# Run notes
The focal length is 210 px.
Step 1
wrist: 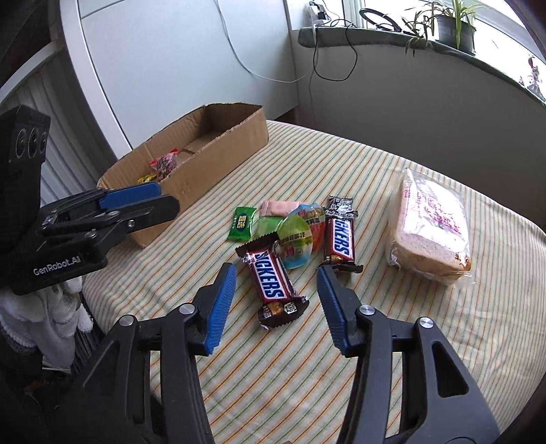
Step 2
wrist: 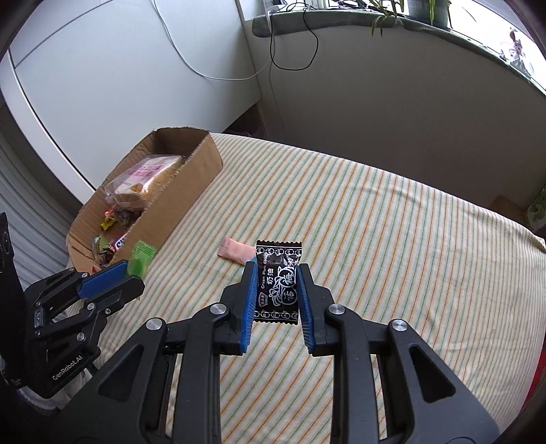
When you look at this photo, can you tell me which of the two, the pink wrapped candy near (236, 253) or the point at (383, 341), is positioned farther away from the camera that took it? The pink wrapped candy near (236, 253)
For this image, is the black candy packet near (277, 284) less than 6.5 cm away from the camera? No
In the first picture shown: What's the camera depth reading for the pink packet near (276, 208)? 23.0 cm
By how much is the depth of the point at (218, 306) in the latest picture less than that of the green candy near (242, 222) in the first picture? 14.4 cm
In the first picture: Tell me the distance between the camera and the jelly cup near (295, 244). 17.9 cm
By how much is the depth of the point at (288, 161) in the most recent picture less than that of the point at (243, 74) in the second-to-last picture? 21.8 cm
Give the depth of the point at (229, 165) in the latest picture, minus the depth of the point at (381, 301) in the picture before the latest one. 15.5 cm
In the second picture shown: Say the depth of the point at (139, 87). 32.4 cm
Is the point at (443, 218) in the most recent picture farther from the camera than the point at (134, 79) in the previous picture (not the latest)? No
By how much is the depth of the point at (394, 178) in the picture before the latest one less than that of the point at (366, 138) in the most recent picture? 36.1 cm
